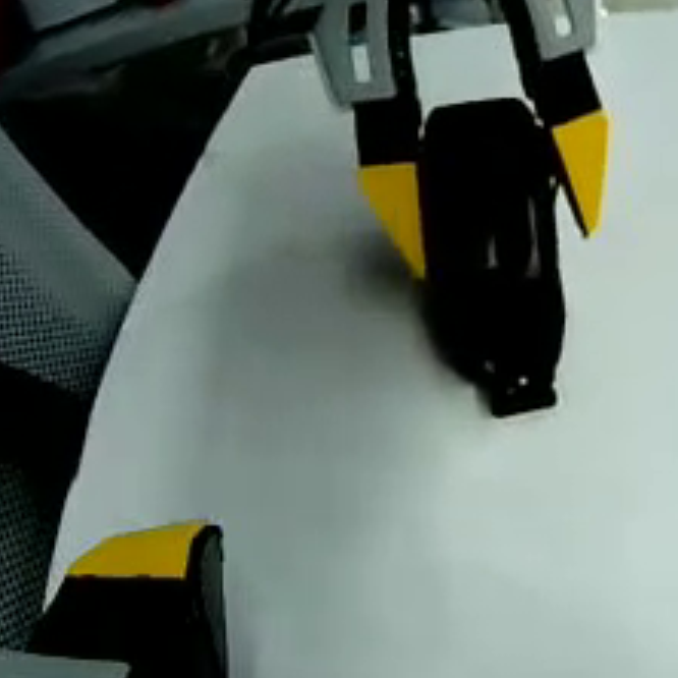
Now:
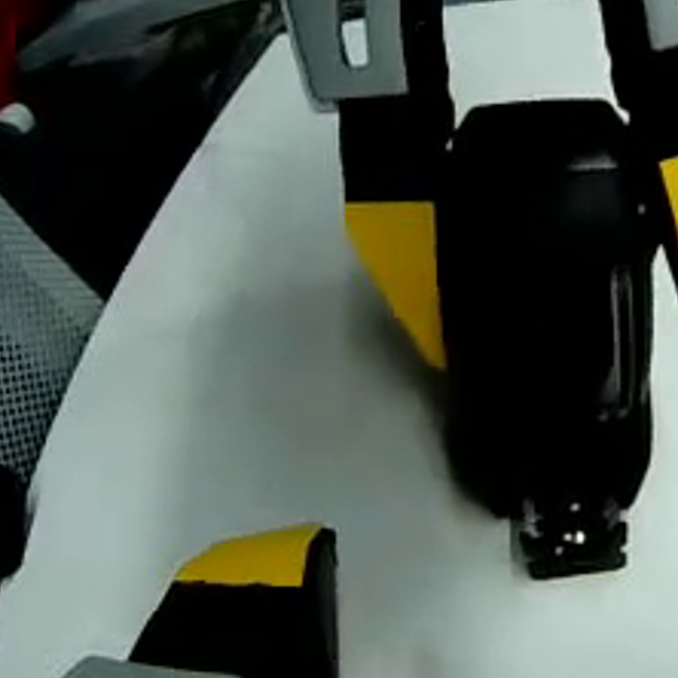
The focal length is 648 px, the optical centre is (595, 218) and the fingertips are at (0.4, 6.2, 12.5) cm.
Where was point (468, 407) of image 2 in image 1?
[446, 289]
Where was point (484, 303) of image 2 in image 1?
[447, 224]
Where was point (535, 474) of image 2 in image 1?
[487, 338]
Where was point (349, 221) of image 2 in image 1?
[361, 179]
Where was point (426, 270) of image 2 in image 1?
[412, 206]
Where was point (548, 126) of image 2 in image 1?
[483, 116]
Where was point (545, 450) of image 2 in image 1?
[491, 317]
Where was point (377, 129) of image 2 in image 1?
[377, 120]
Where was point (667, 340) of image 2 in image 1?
[569, 248]
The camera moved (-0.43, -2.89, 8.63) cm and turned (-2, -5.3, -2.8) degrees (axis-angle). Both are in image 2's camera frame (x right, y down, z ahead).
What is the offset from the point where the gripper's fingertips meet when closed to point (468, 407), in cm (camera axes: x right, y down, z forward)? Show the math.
Match in image 1: (446, 289)
Lens distortion: small
With the camera's turn undone = (446, 289) rotated by (2, 5.3, 2.8) degrees = (506, 259)
Shift in y = 259 − 407 = -148 px
Pixels from centre = 259 − 218 = 41 px
Depth = (focal length × move down − pixels from centre × move ahead) / shift = (648 × (-2.89) − 41 × 8.63) / (-148) = (-1872.72 − 353.83) / (-148) = -2226.55 / (-148) = 15.0 cm
Right of the camera ≈ -3.1 cm
Down from the camera ≈ 4.6 cm
Offset = (right, down, depth) − fingertips = (-3.1, 4.6, 15.0) − (0.4, 6.2, 12.5) = (-3.5, -1.6, 2.5) cm
If I closed now, would that point be between the fingertips? no
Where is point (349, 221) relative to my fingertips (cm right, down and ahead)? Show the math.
Match in image 1: (361, 179)
Lens distortion: small
With the camera's turn undone = (361, 179) rotated by (2, 5.3, 2.8) degrees = (429, 148)
Shift in x = 429 − 349 = 80 px
Pixels from centre = 429 − 595 = -166 px
Depth = (focal length × move right − pixels from centre × move ahead) / shift = (648 × (-0.43) − (-166) × 8.63) / 80 = (-278.64 − (-1432.58)) / 80 = 1153.94 / 80 = 14.4 cm
Right of the camera ≈ -5.7 cm
Down from the camera ≈ 0.1 cm
Offset = (right, down, depth) − fingertips = (-5.7, 0.1, 14.4) − (0.4, 6.2, 12.5) = (-6.1, -6.1, 1.9) cm
If I closed now, would that point be between the fingertips? no
